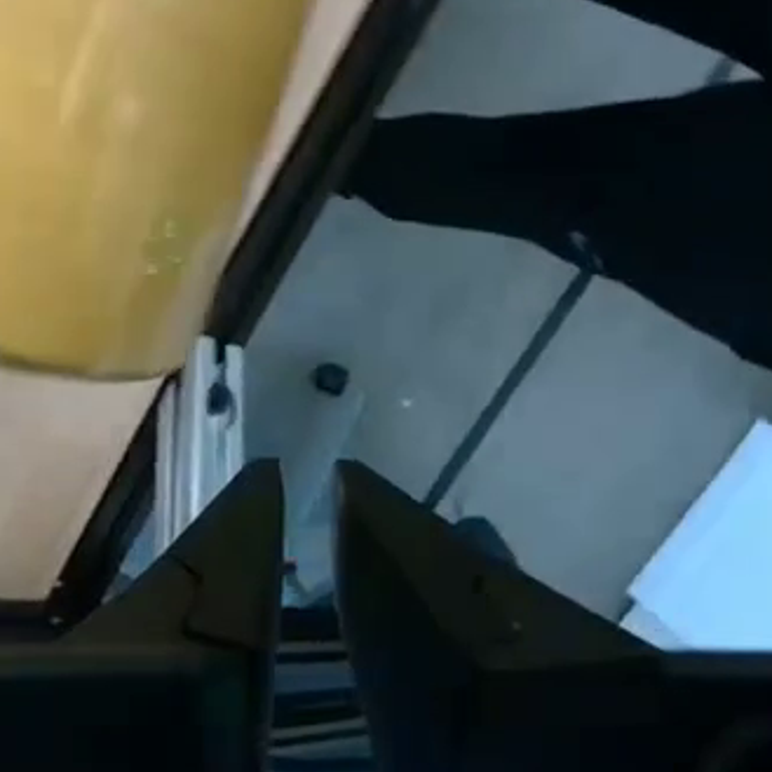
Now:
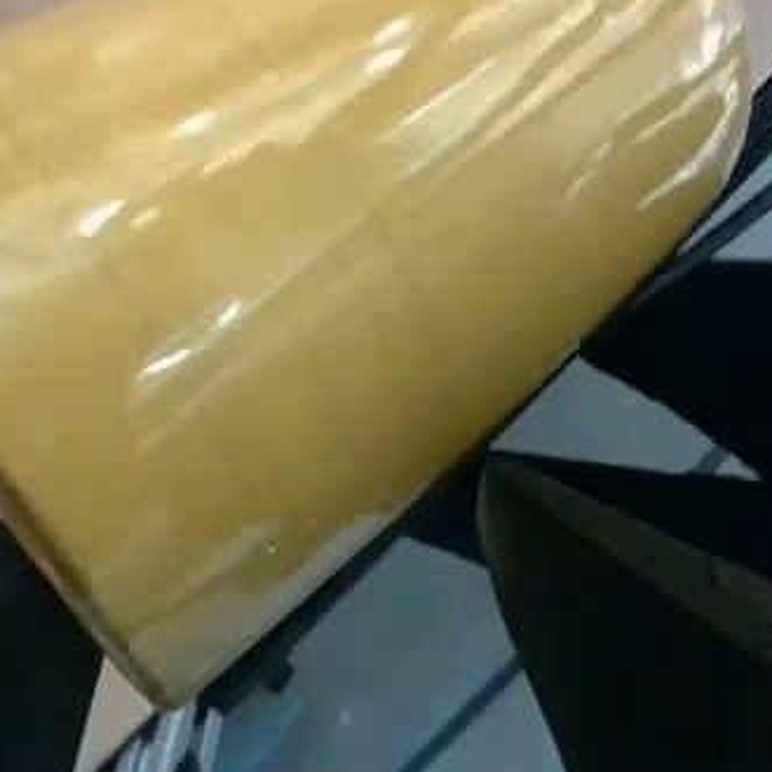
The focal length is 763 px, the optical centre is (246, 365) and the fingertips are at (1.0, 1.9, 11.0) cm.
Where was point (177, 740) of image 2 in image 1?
[204, 375]
